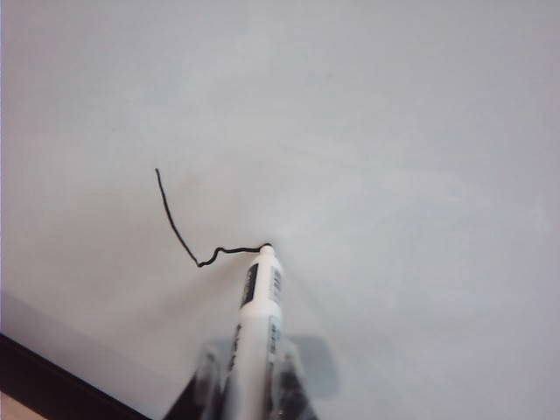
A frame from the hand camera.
(1) How much more distant from the viewpoint is the spot at pixel column 313, row 372 than the spot at pixel column 541, row 369? No need to be exact.
Solution: 5 cm
(2) Say the depth of the spot at pixel column 351, row 352. No need to be exact.
Solution: 21 cm
(3) Quick one: the spot at pixel column 449, row 364 or the spot at pixel column 2, row 70, which is farther out from the camera?
Solution: The spot at pixel column 2, row 70
(4) What's the depth to the spot at pixel column 465, row 369? No need to be exact.
Solution: 19 cm
(5) What's the distance to the spot at pixel column 323, row 328 from the camera position? No need to be exact.
Solution: 21 cm
